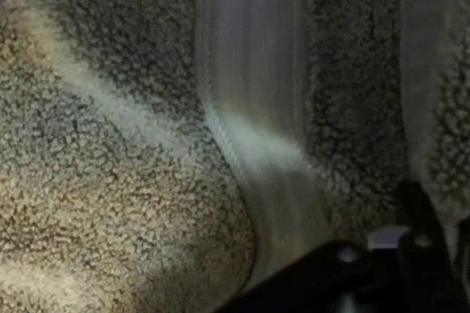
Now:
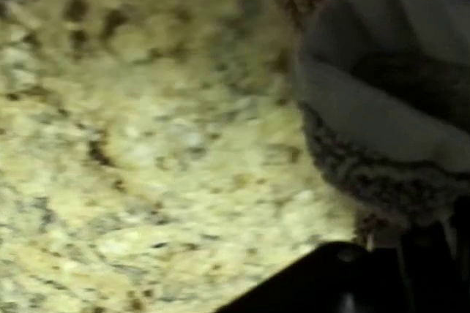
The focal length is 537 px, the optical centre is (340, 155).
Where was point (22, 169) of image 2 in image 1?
out of view
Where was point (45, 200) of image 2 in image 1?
out of view
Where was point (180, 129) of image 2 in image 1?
out of view
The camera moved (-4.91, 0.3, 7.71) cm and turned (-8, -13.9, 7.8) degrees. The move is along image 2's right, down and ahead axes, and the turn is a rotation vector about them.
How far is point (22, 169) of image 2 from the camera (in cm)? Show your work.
Match in image 1: out of view, so can't triangulate
Estimated depth ≈ 21.5 cm
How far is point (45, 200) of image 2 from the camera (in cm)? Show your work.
Match in image 1: out of view, so can't triangulate
Estimated depth ≈ 22.3 cm
